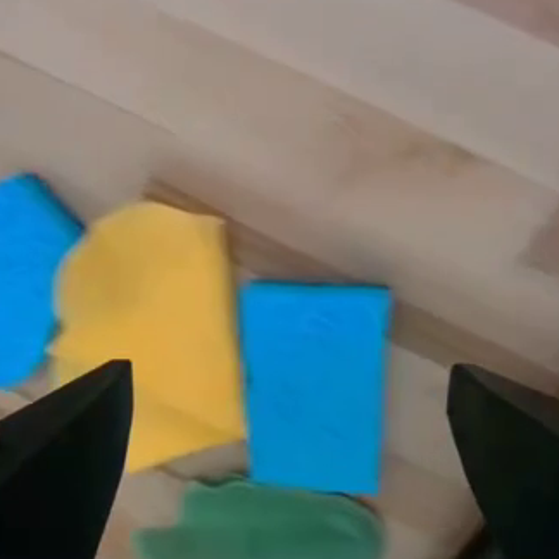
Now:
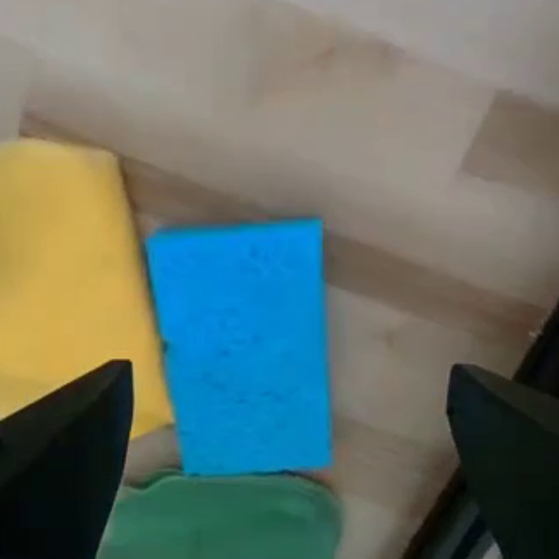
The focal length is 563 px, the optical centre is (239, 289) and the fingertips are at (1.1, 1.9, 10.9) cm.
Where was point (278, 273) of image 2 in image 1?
[345, 329]
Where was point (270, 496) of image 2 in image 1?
[321, 511]
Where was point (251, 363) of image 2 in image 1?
[315, 400]
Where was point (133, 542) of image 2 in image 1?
[200, 530]
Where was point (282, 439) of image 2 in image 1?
[334, 465]
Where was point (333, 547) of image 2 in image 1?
out of view
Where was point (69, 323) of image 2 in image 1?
[170, 348]
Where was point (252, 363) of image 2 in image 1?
[316, 400]
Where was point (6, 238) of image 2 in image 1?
[127, 277]
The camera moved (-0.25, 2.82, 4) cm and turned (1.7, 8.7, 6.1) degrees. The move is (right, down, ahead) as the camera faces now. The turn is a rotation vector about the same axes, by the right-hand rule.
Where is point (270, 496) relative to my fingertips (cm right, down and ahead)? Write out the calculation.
Match in image 1: (321, 511)
Lens distortion: small
Corrected for the turn = (321, 511) rotated by (-1.7, -8.7, -6.1) degrees = (259, 522)
Parallax in y = 522 - 496 = 26 px
Pixels from centre = 522 - 289 = 233 px
Depth = (focal length * move down - pixels from centre * move ahead) / parallax = (563 * 2.82 - 233 * 4) / 26 = (1587.66 - 932) / 26 = 655.66 / 26 = 25.2 cm
Right of the camera = (x - centre x) * depth / focal length = (270 - 239) * 25.2 / 563 = 1.4 cm
Down from the camera = (y - centre y) * depth / focal length = (496 - 289) * 25.2 / 563 = 9.3 cm
From the fingertips = (right, down, depth) - fingertips = (1.4, 9.3, 25.2) - (1.1, 1.9, 10.9) = (0.3, 7.4, 14.3) cm
Between the fingers? no
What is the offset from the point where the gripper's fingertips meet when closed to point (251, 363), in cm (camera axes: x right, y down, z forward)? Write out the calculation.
Match in image 1: (315, 400)
Lens distortion: small
Corrected for the turn = (315, 400) rotated by (-1.7, -8.7, -6.1) degrees = (242, 412)
Parallax in y = 412 - 363 = 49 px
Pixels from centre = 412 - 289 = 123 px
Depth = (focal length * move down - pixels from centre * move ahead) / parallax = (563 * 2.82 - 123 * 4) / 49 = (1587.66 - 492) / 49 = 1095.66 / 49 = 22.4 cm
Right of the camera = (x - centre x) * depth / focal length = (251 - 239) * 22.4 / 563 = 0.5 cm
Down from the camera = (y - centre y) * depth / focal length = (363 - 289) * 22.4 / 563 = 2.9 cm
From the fingertips = (right, down, depth) - fingertips = (0.5, 2.9, 22.4) - (1.1, 1.9, 10.9) = (-0.6, 1.0, 11.5) cm
Between the fingers? no
